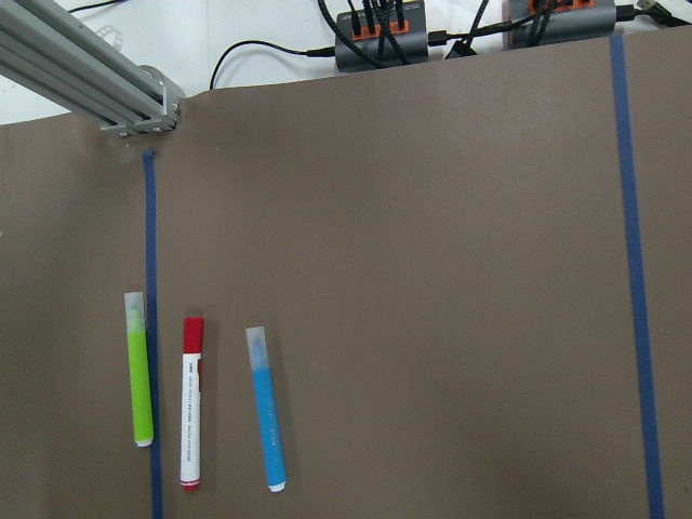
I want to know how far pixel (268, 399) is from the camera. 41.6 centimeters
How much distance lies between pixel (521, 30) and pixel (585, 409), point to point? 33.9 centimeters
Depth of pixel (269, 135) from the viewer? 44.5 centimeters
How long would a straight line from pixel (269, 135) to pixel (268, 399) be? 22.9 centimeters
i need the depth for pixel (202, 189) 45.4 centimeters
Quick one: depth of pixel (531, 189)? 39.7 centimeters
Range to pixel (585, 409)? 37.7 centimeters
